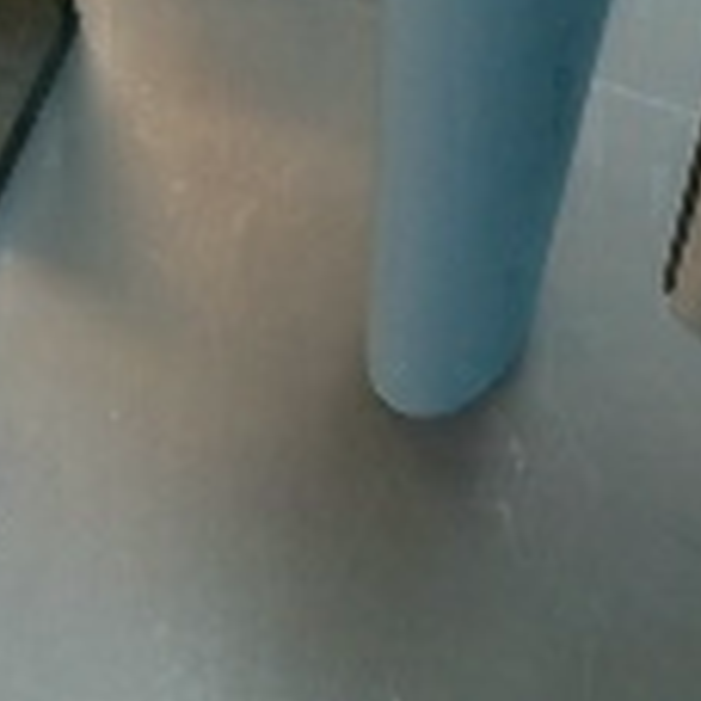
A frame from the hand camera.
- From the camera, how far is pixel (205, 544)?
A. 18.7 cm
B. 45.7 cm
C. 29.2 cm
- A
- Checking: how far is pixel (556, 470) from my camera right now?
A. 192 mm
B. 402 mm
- A
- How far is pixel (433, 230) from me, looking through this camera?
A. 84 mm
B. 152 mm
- B
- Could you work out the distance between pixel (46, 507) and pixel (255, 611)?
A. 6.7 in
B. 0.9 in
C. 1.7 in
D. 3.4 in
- C
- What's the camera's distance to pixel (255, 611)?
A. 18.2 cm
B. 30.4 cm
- A
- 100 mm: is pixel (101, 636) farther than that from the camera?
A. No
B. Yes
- B
